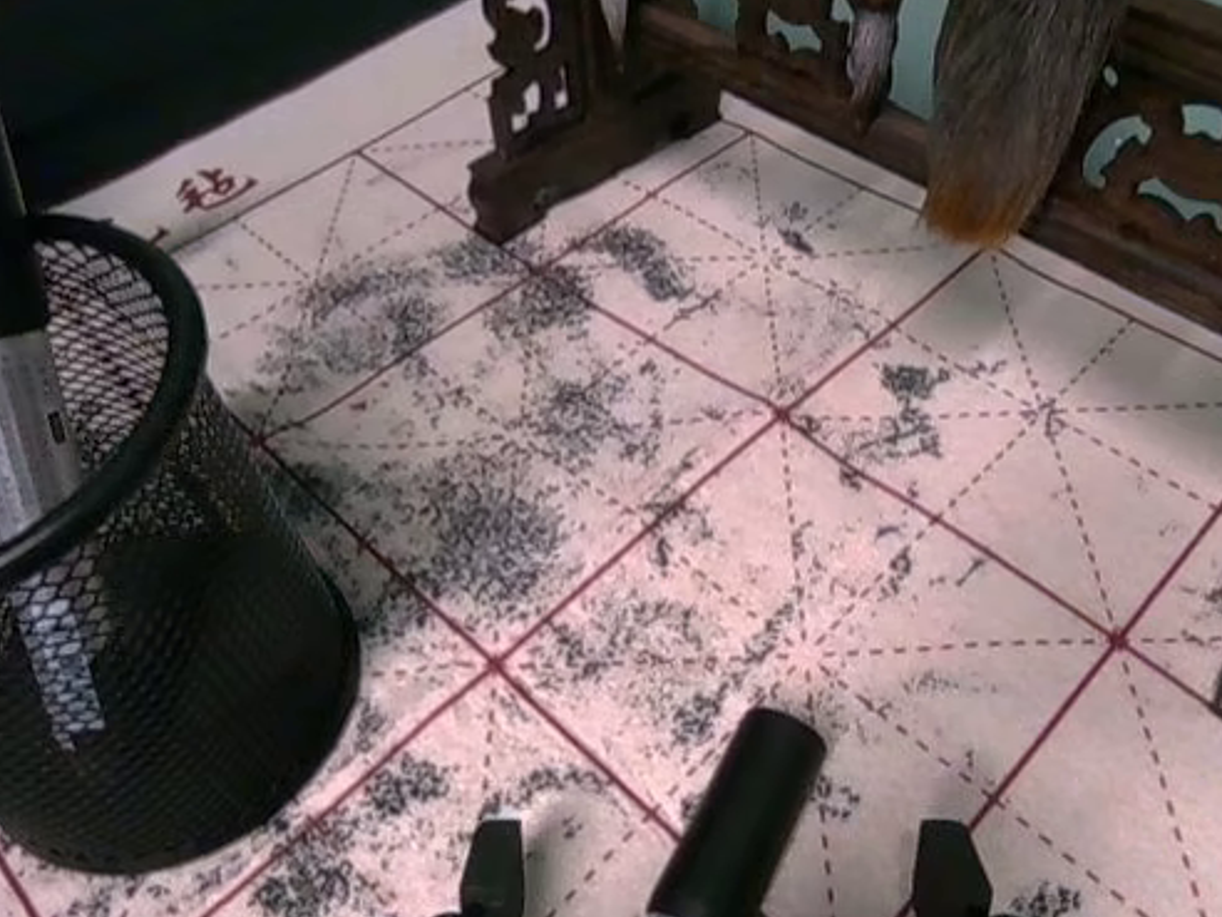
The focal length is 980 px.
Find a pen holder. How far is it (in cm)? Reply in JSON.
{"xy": [214, 639], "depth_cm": 17.5}
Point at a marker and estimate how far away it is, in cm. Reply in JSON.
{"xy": [706, 903], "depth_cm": 17.9}
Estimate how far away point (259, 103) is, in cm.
36.8
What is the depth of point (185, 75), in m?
0.382
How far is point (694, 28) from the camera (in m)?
0.269
